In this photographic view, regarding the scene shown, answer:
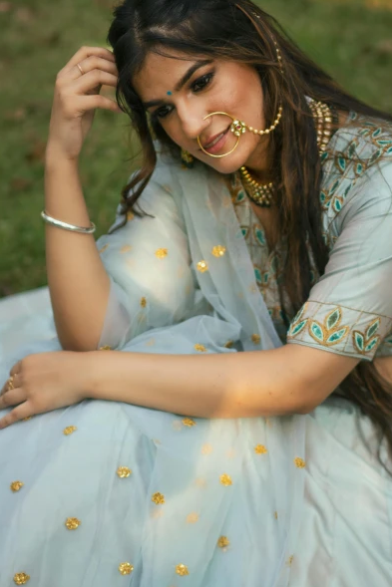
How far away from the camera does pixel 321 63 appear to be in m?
5.04

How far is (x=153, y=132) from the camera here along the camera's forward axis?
251cm

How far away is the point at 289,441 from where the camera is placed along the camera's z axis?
2.17 m

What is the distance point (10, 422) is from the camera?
7.14ft

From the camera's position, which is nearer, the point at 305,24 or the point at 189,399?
the point at 189,399

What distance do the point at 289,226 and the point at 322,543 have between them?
84cm

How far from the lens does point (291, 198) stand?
2.28 metres

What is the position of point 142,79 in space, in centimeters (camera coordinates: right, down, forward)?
(-14, -54, 218)

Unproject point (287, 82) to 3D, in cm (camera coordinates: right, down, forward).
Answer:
(24, -55, 224)

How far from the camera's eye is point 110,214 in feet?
13.5

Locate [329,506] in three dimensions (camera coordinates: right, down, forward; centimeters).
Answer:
(33, 53, 213)

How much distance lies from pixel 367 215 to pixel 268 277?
1.58 feet

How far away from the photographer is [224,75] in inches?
84.4

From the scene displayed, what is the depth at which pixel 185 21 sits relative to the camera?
6.93 feet

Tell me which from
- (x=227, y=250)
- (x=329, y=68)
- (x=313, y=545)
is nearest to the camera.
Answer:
(x=313, y=545)

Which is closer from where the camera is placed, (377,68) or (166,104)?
(166,104)

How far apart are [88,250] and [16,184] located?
7.35 feet

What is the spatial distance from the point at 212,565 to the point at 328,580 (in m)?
0.29

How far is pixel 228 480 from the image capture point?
2.02 metres

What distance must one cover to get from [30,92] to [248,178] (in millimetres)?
3133

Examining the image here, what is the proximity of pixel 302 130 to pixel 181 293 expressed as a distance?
0.59 m

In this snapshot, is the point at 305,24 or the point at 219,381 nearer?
the point at 219,381

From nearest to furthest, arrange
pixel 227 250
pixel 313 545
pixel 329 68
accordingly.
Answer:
pixel 313 545 → pixel 227 250 → pixel 329 68
